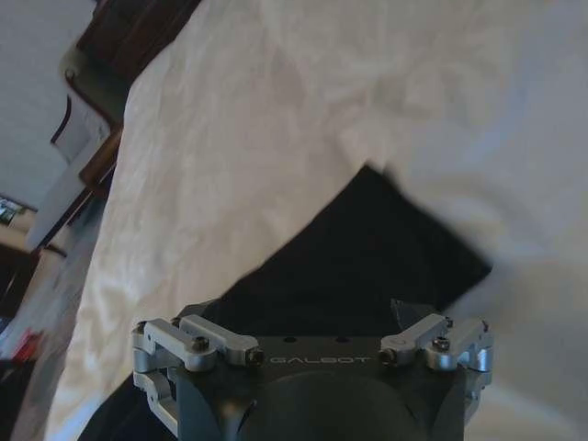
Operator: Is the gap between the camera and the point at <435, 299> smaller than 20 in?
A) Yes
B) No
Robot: A
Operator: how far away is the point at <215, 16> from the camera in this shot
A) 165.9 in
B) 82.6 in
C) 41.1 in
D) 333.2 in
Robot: C
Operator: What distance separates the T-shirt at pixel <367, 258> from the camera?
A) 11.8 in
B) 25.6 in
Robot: A
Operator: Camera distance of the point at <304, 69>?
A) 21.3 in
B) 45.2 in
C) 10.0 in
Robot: A
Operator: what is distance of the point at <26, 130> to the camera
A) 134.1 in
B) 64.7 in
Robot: A
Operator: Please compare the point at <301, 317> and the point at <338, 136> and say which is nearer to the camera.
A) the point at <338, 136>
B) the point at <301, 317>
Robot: B
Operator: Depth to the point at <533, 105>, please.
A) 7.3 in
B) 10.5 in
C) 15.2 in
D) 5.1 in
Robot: B
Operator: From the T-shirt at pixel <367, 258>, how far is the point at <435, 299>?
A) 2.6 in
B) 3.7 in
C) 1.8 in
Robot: A
